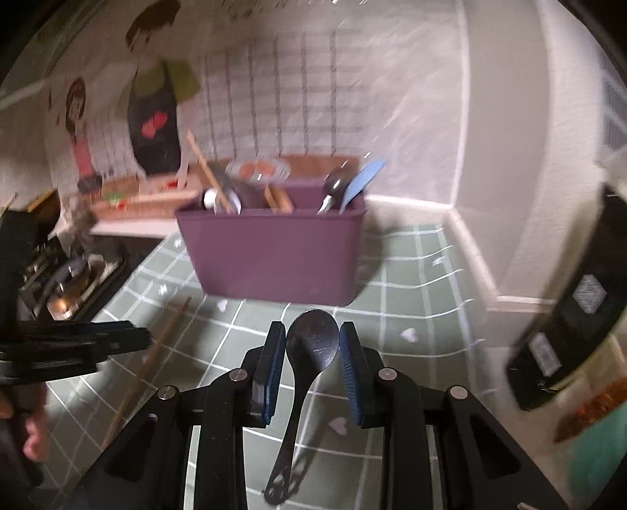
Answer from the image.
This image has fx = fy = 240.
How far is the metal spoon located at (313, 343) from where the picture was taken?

about 4.8 inches

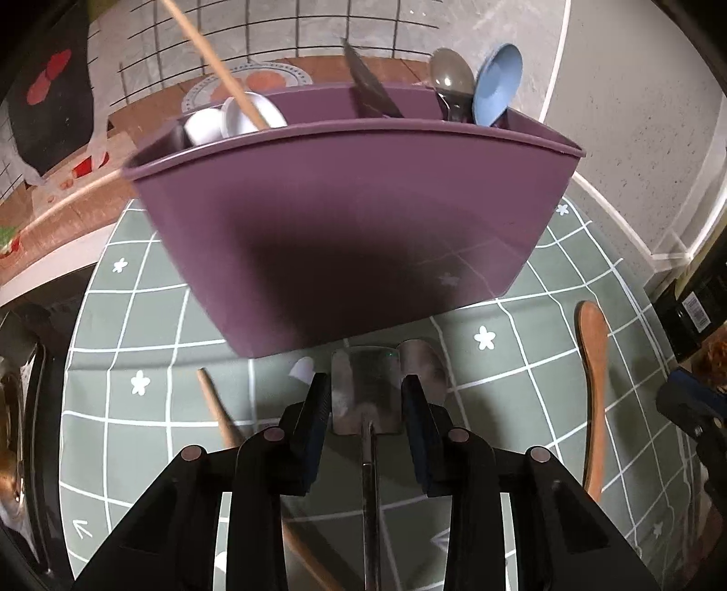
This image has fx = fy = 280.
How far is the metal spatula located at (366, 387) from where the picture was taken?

about 4.9 inches

